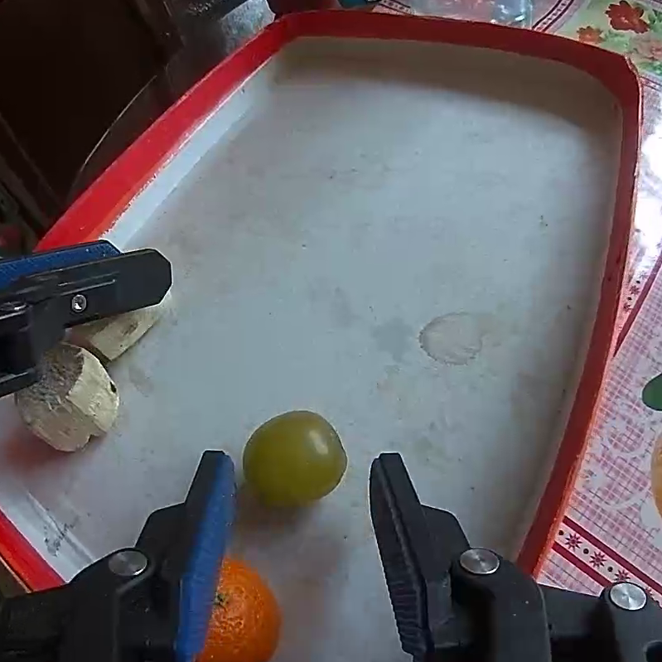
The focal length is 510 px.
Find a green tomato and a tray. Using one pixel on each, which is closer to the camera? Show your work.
Green tomato: pixel (295, 461), depth ≈ 12.7 cm
Tray: pixel (388, 211), depth ≈ 19.6 cm
Depths: 12.7 < 19.6
Answer: green tomato
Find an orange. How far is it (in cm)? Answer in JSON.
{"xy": [244, 611], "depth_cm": 10.5}
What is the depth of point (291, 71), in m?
0.267
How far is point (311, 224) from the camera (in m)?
0.201
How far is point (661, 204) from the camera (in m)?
0.169
